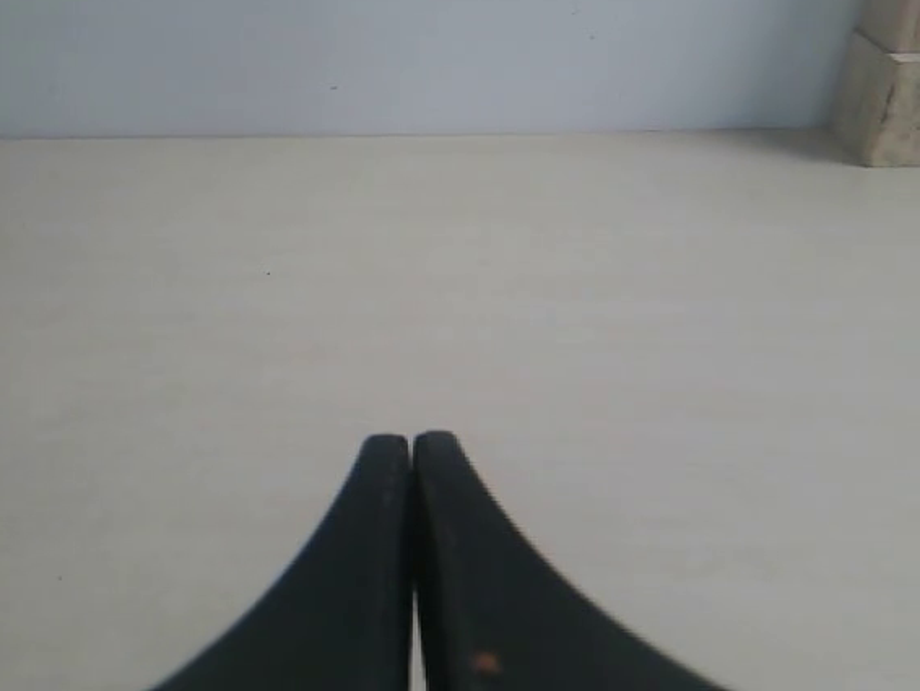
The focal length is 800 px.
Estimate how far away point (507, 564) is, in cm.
8.1
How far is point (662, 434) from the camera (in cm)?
37.7
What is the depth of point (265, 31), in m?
0.647
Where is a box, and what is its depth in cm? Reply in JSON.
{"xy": [878, 98], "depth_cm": 57.4}
